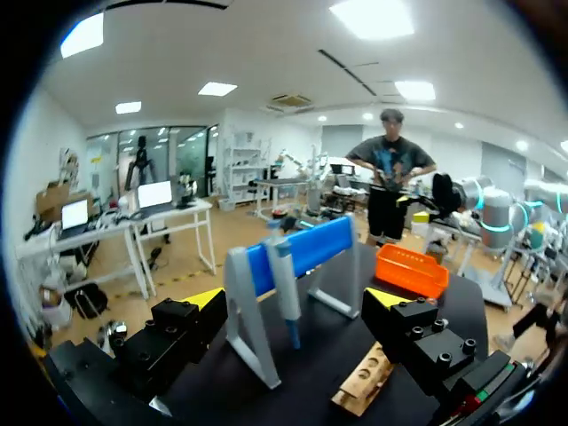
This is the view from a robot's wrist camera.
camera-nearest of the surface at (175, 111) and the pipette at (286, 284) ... the pipette at (286, 284)
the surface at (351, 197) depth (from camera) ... 7.8 feet
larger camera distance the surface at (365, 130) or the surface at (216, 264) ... the surface at (365, 130)
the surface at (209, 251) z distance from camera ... 7.7 feet
